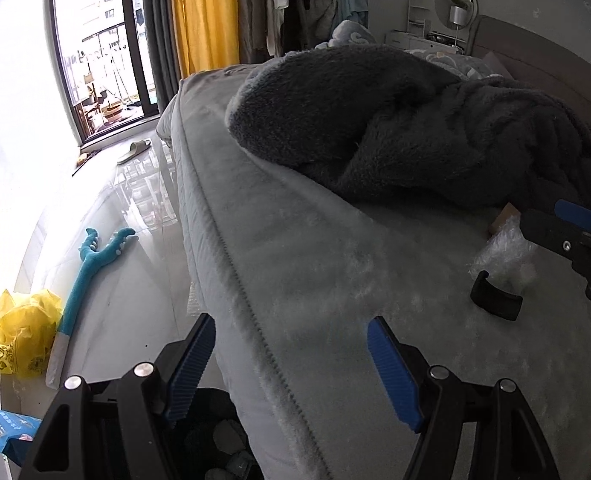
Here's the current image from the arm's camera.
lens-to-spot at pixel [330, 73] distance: 0.208 metres.
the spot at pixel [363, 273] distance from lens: 0.187 metres.
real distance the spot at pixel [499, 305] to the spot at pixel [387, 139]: 0.165 metres.
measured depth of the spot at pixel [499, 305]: 0.155 metres.
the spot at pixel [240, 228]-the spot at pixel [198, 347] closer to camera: The spot at pixel [198, 347].
